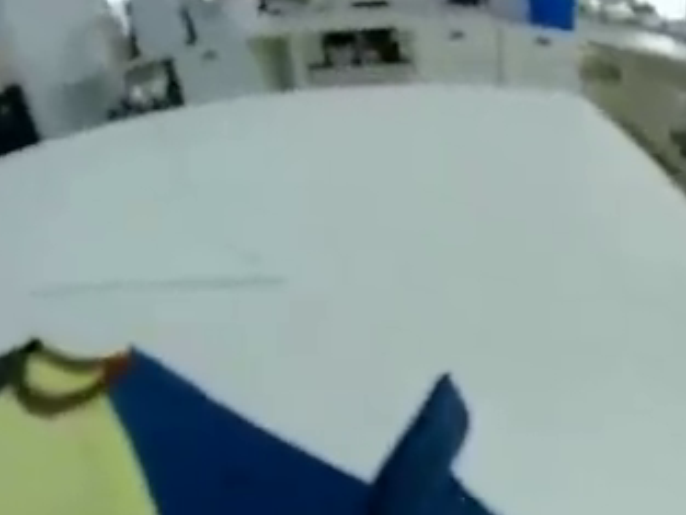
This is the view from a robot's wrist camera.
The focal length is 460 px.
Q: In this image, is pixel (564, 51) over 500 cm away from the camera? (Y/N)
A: N.
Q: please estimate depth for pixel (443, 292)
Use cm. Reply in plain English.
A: I'd say 35.4 cm.
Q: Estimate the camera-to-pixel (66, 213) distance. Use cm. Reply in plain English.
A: The camera is 58.8 cm from pixel (66, 213).
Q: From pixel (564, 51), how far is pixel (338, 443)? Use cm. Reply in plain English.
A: Roughly 222.1 cm.
